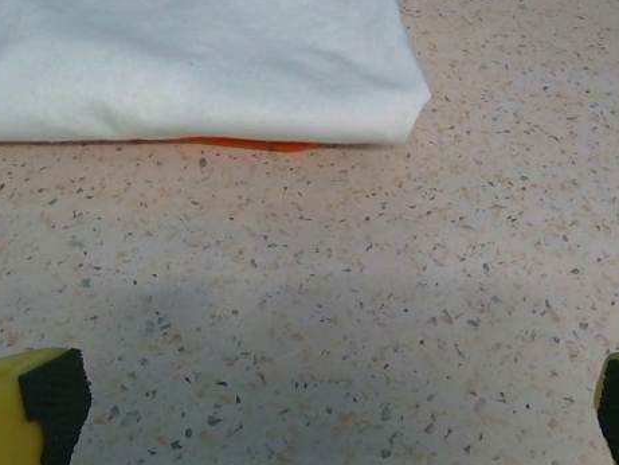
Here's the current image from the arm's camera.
Is the white cloth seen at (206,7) within a radius of 10cm around the gripper fingertips?
No
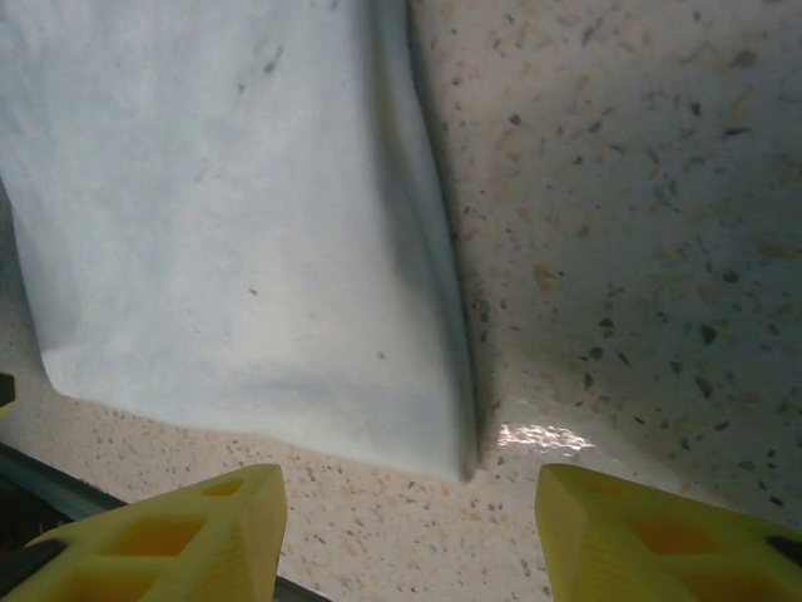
Is the white cloth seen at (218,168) within a radius of 5cm around the gripper fingertips?
No
